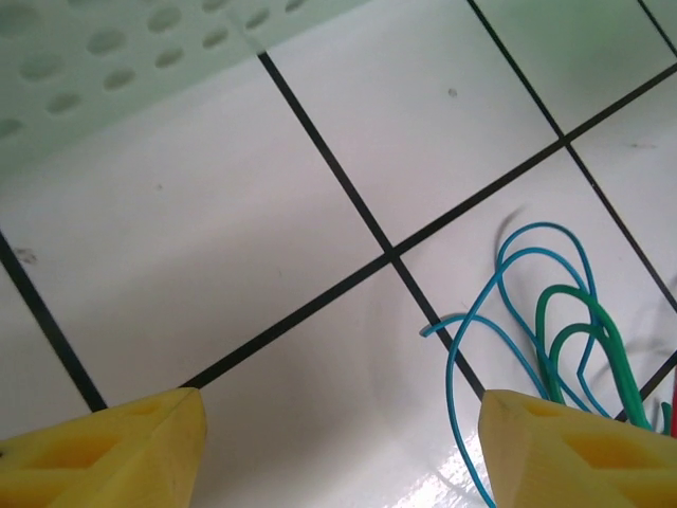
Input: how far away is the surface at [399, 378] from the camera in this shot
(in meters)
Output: about 0.138 m
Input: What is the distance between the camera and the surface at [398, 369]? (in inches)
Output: about 5.4 in
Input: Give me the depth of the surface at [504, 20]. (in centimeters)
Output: about 18.5 cm
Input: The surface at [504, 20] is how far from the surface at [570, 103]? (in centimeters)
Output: about 4.7 cm
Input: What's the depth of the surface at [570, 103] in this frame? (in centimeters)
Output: about 18.6 cm
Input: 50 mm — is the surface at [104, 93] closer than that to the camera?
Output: no
